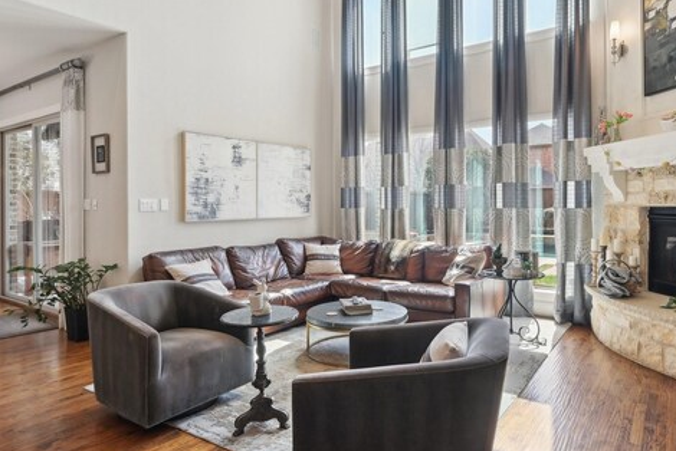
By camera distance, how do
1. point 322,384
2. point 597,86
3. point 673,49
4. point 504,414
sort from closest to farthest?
1. point 322,384
2. point 504,414
3. point 673,49
4. point 597,86

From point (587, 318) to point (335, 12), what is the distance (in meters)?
5.05

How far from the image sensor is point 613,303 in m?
3.60

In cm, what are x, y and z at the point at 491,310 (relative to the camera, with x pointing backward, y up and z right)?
(-438, -82, 149)

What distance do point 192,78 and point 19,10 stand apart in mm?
1427

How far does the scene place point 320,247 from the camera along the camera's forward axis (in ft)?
17.9

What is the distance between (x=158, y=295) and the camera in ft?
10.7

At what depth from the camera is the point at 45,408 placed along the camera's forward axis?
305cm

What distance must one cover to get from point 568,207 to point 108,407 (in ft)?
13.7

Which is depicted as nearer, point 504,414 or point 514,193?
point 504,414

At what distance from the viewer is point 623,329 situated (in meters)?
3.50

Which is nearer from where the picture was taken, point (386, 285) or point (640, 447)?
point (640, 447)

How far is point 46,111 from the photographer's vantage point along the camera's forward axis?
5.26 m

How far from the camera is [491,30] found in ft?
16.5

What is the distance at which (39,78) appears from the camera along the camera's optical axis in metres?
5.31

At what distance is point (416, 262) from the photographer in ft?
16.2

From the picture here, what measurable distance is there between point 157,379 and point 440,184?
366 cm

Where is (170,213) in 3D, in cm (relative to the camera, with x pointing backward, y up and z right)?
(-464, 13, -161)

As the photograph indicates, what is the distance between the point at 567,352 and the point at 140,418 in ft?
10.2

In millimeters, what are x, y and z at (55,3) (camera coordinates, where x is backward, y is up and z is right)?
(-3783, 1775, -2231)

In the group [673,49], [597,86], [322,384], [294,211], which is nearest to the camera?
[322,384]

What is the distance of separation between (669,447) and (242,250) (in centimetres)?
388

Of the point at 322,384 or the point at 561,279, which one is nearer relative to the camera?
the point at 322,384
